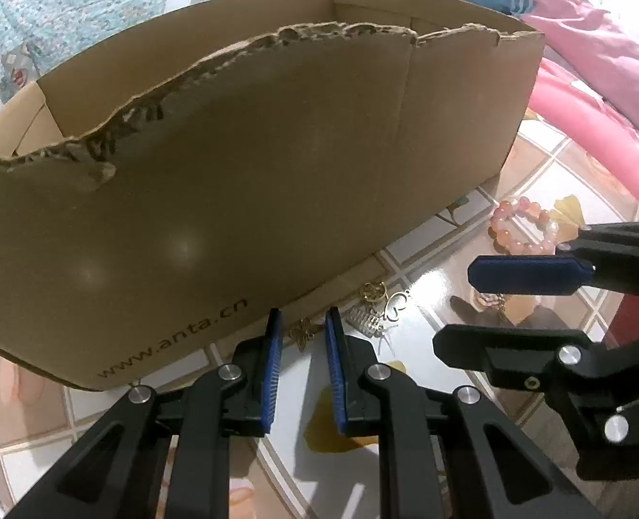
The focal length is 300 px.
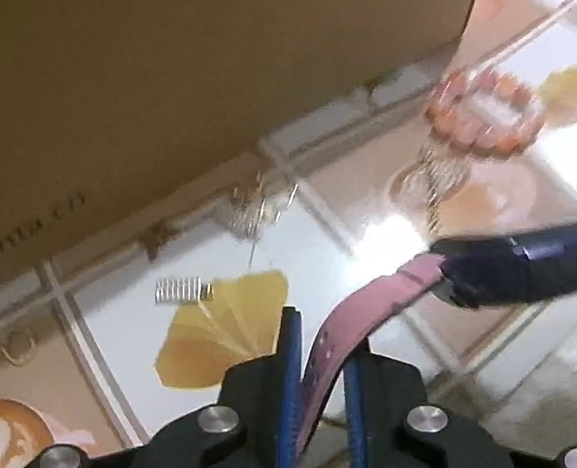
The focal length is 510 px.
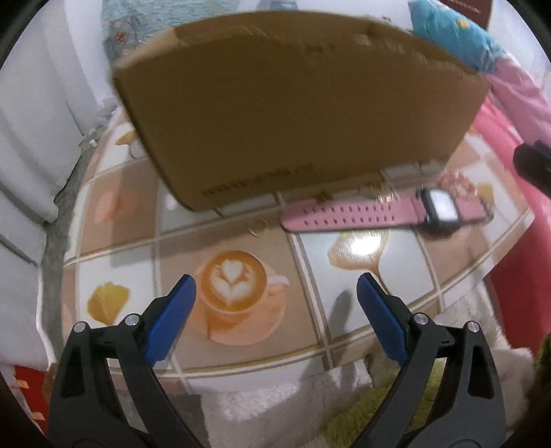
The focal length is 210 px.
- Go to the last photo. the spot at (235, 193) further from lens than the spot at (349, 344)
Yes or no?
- yes
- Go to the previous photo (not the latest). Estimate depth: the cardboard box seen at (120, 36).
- 4.9 inches
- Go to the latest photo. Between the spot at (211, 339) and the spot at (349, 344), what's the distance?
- 3.3 inches
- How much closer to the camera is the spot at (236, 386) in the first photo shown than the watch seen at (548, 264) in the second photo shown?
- 1.0 inches
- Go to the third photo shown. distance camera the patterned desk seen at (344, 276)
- 5.1 inches
